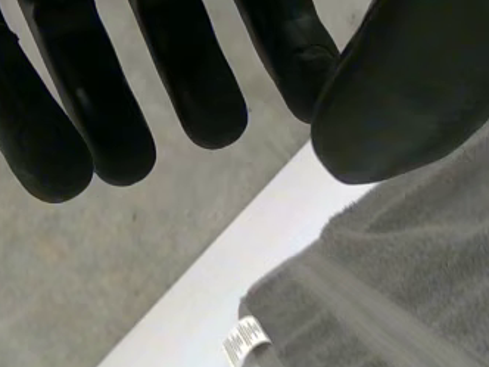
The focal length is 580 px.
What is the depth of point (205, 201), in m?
0.771
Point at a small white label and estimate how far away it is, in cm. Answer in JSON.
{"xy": [248, 333], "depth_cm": 52.0}
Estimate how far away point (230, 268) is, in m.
0.675
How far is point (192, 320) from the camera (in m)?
0.642
